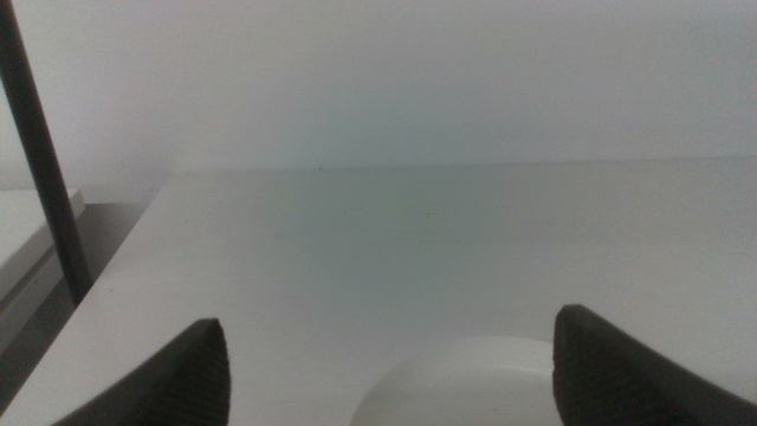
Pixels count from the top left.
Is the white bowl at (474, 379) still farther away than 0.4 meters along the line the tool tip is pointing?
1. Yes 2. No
2
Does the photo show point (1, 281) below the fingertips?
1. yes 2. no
2
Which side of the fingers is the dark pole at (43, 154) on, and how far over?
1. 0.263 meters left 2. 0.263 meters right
1
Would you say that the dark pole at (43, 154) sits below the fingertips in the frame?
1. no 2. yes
1
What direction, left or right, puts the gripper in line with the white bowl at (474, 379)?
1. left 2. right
2
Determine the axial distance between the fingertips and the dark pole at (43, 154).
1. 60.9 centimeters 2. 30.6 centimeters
2
